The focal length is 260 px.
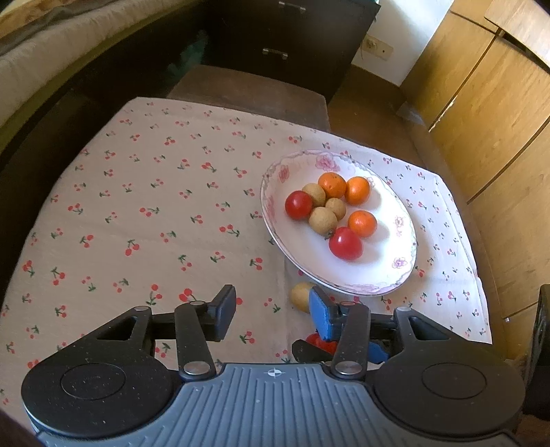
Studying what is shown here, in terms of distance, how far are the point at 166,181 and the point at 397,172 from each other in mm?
341

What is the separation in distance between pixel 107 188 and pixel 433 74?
4.220 ft

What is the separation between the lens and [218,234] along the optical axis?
0.24 metres

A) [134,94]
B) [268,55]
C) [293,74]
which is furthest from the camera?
[293,74]

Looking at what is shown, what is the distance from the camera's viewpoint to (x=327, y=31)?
658 millimetres

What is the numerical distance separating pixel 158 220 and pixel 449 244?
0.39 m

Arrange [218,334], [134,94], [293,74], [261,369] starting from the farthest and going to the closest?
[293,74] > [134,94] > [218,334] > [261,369]

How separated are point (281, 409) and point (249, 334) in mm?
158

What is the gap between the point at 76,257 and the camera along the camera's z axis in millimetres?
177

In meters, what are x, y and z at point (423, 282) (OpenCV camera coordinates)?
(0.184, 0.059, 0.279)

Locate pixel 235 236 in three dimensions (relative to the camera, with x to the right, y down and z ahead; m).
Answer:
(-0.036, 0.002, 0.240)

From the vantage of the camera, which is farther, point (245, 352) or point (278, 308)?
point (278, 308)

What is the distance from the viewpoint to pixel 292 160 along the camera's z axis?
0.919 ft

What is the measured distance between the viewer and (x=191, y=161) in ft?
0.91

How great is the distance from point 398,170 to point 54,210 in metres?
0.47

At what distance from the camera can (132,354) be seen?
0.201ft

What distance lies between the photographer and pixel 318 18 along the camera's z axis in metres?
0.62

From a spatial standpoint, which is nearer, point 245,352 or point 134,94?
point 245,352

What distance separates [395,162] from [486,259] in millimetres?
533

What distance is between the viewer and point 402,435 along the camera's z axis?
3.6 centimetres

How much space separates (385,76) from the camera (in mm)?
1080

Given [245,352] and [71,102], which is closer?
[245,352]

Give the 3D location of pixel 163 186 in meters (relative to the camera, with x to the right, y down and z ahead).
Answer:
(-0.113, -0.048, 0.245)
